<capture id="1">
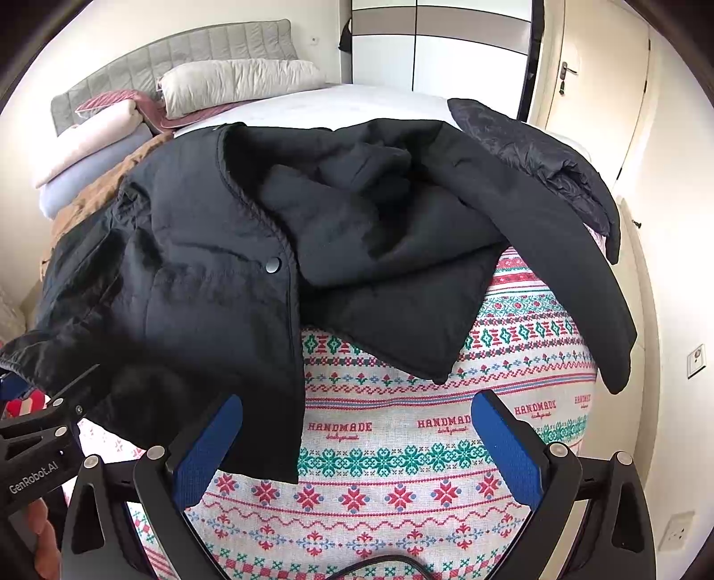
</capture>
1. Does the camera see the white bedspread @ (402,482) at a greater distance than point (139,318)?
No.
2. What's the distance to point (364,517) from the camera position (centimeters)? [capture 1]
About 13.6 cm.
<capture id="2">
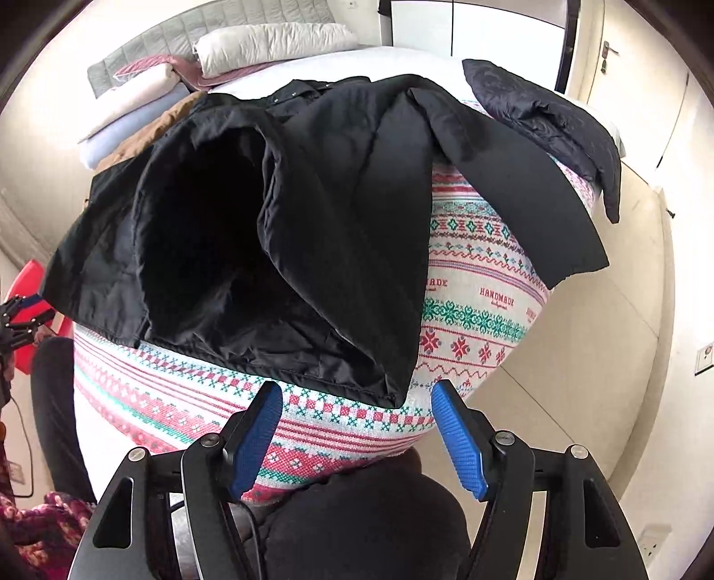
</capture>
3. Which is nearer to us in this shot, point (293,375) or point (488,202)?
Point (293,375).
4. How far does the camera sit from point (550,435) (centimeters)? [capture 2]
About 55.3 cm.
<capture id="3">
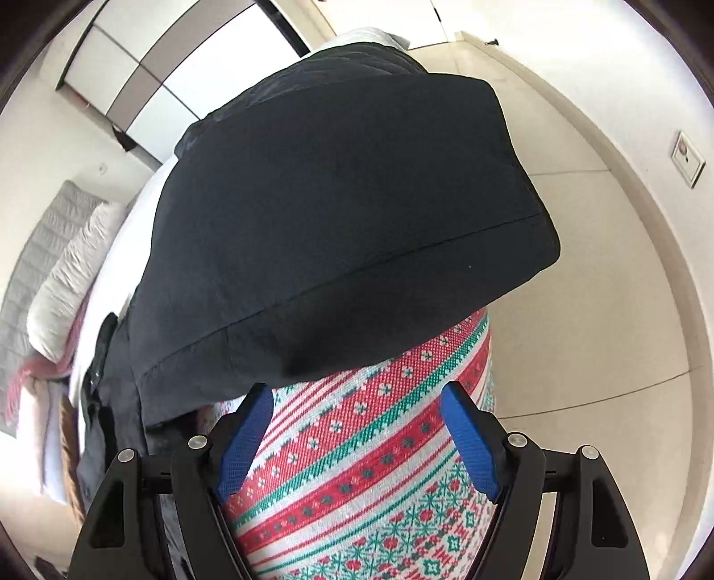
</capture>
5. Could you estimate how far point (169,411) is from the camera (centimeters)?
About 15.7 cm.
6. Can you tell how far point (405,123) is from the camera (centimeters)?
About 12.4 cm.
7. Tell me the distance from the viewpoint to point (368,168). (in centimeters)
About 12.6 cm.
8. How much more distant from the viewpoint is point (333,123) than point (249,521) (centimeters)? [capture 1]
About 54.0 cm.
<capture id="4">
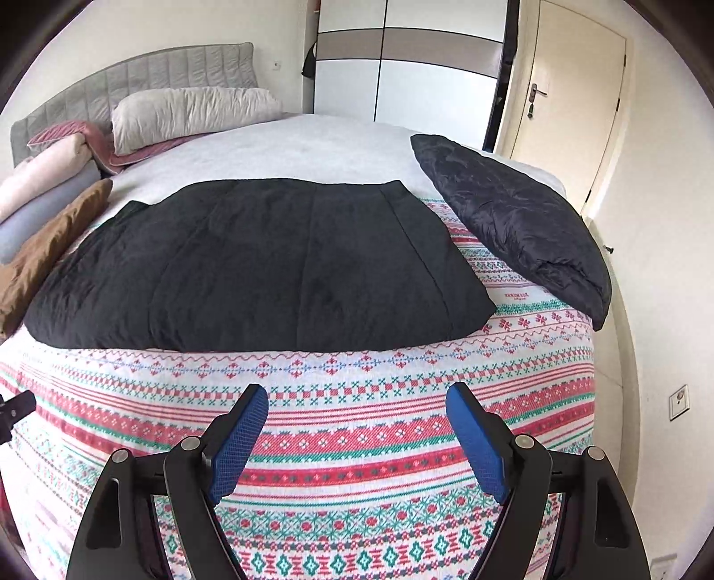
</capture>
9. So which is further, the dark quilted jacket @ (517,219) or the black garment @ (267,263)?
The dark quilted jacket.
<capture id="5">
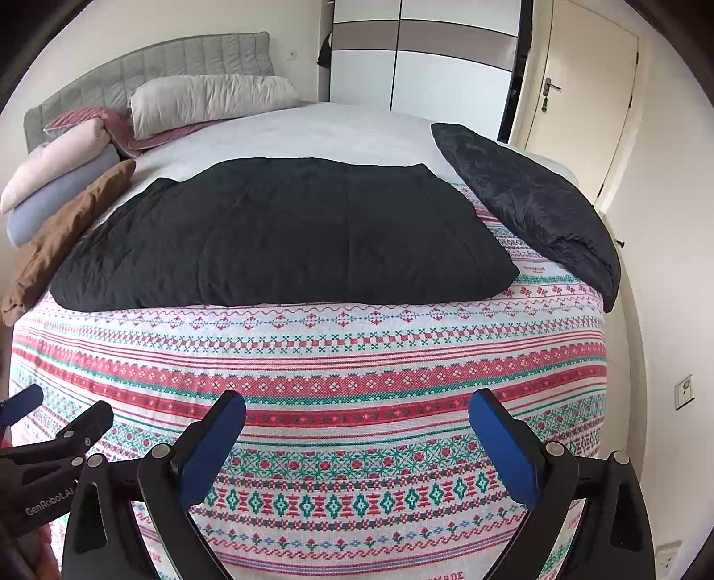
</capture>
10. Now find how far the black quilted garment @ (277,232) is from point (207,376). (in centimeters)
About 14.9 cm.
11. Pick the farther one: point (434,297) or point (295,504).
Point (434,297).
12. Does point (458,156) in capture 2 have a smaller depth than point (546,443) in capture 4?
No.
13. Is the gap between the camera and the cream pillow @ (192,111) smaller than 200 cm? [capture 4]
Yes.
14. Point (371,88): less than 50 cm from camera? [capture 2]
Yes.
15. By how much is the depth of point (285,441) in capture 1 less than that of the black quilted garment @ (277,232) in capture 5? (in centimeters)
9.8 cm.
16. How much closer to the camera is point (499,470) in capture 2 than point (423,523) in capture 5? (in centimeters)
8.4 cm.
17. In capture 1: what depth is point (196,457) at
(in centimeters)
About 6.7 cm.
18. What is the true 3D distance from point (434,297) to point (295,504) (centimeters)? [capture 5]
About 21.3 cm.
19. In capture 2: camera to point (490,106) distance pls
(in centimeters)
About 37.5 cm.
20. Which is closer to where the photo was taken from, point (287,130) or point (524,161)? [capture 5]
Point (524,161).
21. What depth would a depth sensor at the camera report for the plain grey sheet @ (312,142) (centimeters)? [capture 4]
About 77.7 cm.
